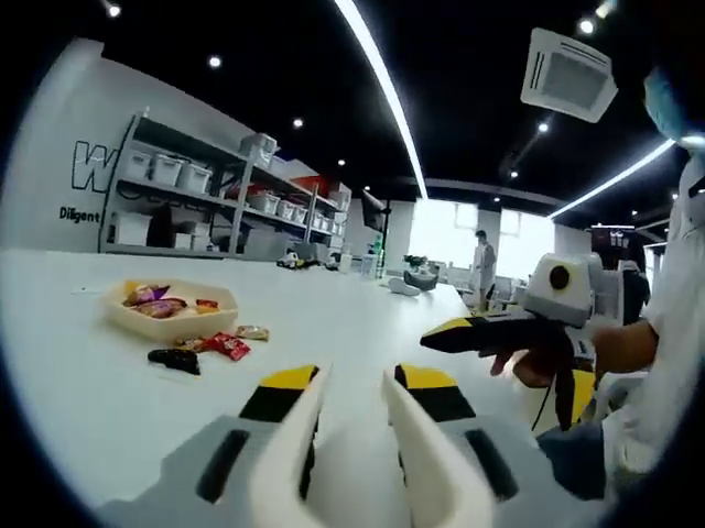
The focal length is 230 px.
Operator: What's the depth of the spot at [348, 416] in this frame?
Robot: Maybe 14.4 centimeters.
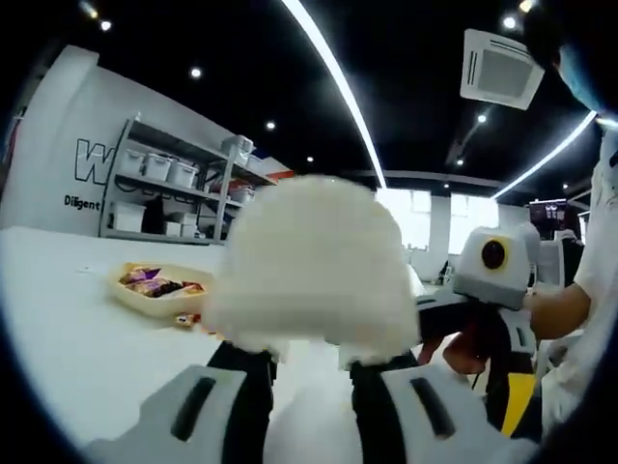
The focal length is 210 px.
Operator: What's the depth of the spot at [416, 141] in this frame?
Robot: Maybe 332.6 centimeters.
